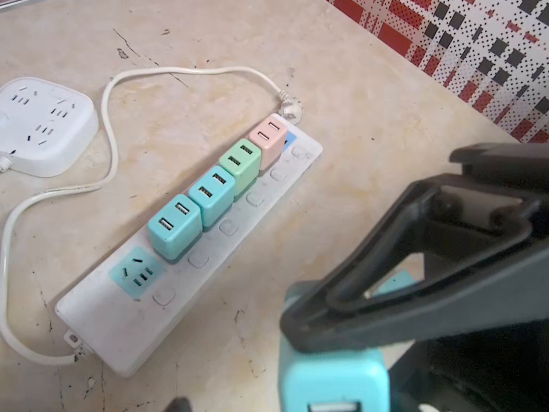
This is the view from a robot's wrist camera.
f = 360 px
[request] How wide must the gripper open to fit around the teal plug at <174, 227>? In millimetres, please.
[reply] Approximately 48 millimetres.
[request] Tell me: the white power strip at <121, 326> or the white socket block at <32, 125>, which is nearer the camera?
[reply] The white power strip.
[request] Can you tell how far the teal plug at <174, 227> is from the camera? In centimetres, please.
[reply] Approximately 28.8 centimetres.
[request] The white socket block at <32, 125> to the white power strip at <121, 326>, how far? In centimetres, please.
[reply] Approximately 22.7 centimetres.
